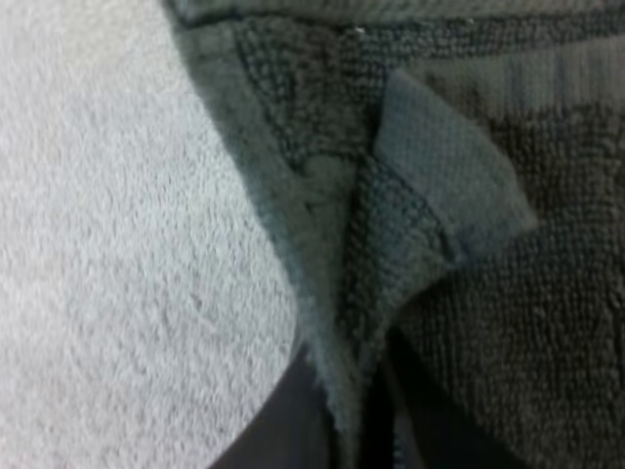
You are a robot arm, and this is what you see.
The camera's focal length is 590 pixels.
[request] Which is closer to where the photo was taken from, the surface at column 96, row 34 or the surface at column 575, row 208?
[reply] surface at column 575, row 208
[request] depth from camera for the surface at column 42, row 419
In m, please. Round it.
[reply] 0.24
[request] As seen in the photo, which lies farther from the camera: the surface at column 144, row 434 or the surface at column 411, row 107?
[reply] surface at column 144, row 434
